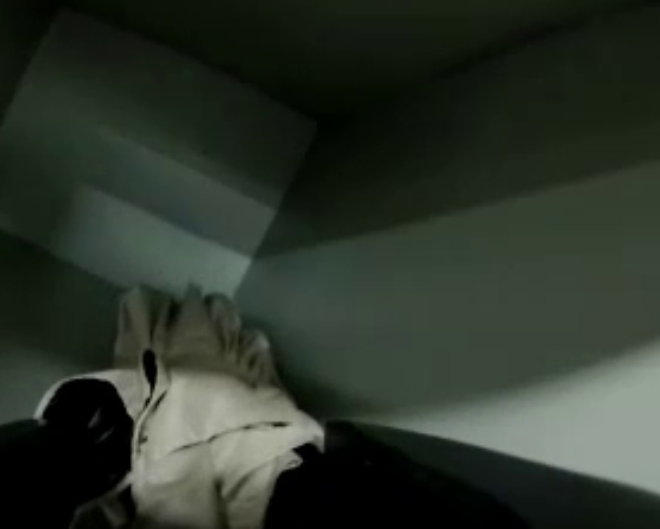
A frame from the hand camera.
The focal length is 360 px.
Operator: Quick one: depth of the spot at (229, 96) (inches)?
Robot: 11.1
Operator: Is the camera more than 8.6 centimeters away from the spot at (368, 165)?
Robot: yes
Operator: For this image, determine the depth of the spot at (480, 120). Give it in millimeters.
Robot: 143
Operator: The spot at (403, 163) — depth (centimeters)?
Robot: 18.1
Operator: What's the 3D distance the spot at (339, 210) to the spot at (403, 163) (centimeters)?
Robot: 5.4
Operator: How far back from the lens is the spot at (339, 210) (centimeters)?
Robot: 22.1
